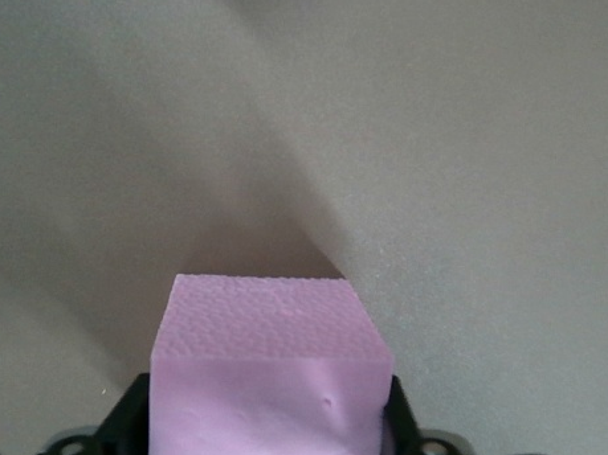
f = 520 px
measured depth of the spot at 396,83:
16.9cm
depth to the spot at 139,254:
17.2cm
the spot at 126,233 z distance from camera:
16.9cm
